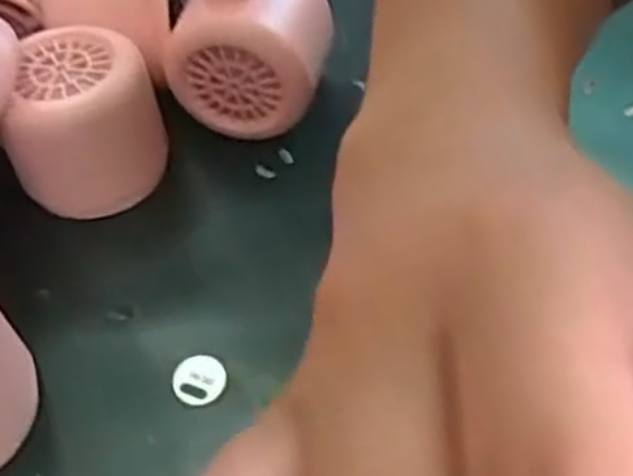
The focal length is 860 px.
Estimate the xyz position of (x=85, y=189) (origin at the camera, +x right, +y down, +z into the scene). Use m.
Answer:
(-0.083, -0.017, 0.315)

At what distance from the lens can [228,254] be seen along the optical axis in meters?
0.311

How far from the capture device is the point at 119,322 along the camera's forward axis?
29.5 centimetres

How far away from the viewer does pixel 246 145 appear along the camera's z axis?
0.347 m

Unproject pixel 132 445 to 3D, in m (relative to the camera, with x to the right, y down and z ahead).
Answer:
(-0.057, 0.064, 0.266)

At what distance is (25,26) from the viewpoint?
1.180 ft

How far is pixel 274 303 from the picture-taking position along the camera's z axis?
0.972 ft

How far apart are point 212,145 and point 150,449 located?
13.1 cm

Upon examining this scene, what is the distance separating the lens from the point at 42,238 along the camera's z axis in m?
0.325

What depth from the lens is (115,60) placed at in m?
0.310

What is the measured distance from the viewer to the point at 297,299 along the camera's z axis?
0.299 meters

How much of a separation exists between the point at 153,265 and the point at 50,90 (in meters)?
0.071

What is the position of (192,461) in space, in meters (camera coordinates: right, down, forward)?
(-0.037, 0.067, 0.259)

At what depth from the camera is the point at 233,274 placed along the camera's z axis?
1.000 ft

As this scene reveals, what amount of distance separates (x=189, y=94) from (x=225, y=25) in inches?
1.48

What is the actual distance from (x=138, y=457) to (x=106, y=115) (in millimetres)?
118

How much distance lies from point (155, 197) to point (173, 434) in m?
0.104
